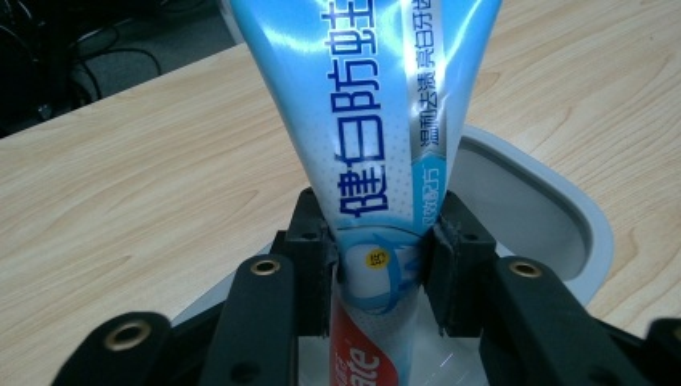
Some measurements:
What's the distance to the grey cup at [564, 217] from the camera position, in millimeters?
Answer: 116 millimeters
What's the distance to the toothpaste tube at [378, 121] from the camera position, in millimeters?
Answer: 74 millimeters
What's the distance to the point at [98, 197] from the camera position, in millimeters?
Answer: 270 millimeters
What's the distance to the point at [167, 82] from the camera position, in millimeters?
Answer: 330 millimeters
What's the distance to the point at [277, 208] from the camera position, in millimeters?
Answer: 252 millimeters
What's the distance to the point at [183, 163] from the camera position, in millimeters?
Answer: 280 millimeters
